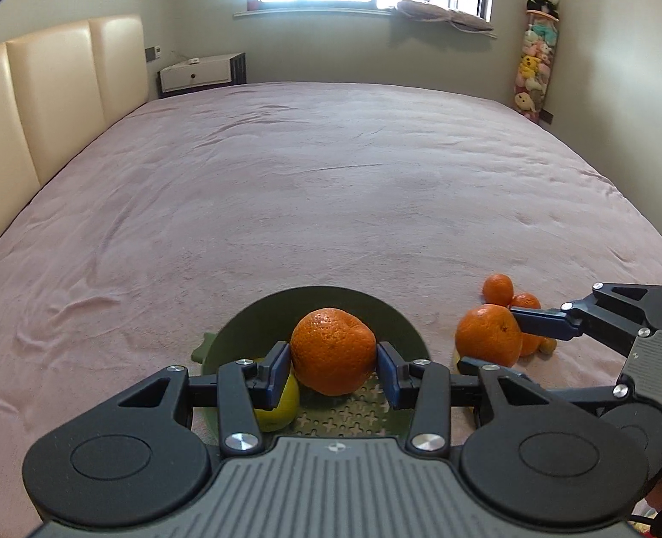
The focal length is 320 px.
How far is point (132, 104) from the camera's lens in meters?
1.155

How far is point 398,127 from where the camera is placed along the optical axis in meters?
0.886

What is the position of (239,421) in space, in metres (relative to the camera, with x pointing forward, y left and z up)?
(0.068, 0.022, -0.037)

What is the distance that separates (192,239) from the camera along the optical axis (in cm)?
48.9

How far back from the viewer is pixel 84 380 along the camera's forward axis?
0.960ft

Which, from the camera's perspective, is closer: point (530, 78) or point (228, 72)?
point (228, 72)

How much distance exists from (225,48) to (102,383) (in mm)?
2217

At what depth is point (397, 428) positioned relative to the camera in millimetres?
271

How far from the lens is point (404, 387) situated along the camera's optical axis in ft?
0.327

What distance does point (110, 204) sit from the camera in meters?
0.580

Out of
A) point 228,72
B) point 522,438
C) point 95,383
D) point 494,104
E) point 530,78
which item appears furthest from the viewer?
point 530,78

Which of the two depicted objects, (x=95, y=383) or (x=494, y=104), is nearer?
(x=95, y=383)

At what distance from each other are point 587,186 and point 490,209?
520mm

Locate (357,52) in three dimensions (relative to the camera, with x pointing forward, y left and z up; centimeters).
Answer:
(180.4, -17.2, 147.4)

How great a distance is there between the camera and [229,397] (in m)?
0.080

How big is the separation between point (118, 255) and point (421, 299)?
19.40 inches

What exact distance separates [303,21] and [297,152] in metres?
1.647

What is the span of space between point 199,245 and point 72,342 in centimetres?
25.6

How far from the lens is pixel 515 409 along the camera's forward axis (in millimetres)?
64

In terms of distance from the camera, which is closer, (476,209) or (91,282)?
(91,282)

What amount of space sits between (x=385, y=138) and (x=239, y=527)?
0.885 m

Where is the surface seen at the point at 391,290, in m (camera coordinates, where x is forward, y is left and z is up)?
(0.420, -0.081, -0.028)

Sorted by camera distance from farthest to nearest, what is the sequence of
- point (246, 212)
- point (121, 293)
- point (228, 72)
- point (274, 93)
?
point (228, 72), point (274, 93), point (246, 212), point (121, 293)
